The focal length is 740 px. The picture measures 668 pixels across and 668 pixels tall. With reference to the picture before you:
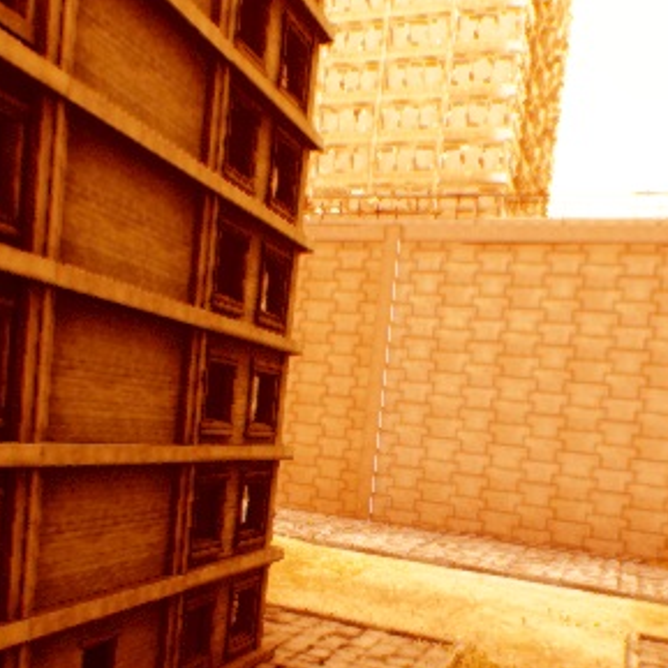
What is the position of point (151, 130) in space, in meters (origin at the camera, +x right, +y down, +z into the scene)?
(-3.70, -3.93, 16.15)

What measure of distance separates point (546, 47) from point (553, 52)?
17.6 ft

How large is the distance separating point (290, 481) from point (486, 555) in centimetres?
1581

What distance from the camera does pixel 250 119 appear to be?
1994cm

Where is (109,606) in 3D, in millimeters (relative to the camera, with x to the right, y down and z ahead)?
(-4564, 5569, 14264)

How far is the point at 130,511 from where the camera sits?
15.5 meters

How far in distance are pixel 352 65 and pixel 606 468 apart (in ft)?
121

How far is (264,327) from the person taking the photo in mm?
21009

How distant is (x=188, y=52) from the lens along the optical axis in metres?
17.3

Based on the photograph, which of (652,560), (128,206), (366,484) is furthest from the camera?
(366,484)

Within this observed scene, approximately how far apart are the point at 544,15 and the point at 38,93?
5930cm

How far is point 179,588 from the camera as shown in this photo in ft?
54.3

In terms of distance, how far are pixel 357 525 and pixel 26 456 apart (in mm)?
32693

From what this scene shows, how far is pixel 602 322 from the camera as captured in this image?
140 feet

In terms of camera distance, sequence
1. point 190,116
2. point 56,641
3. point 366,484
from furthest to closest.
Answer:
point 366,484 → point 190,116 → point 56,641

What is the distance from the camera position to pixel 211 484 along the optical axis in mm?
18397

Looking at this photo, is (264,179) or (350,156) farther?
(350,156)

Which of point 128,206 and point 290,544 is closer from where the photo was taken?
point 128,206

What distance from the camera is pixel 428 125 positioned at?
5843cm

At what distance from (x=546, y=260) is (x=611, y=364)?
7098 mm

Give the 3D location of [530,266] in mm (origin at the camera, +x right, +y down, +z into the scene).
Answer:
(11462, -3486, 44629)

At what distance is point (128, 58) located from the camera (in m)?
15.5

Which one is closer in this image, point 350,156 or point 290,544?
point 290,544
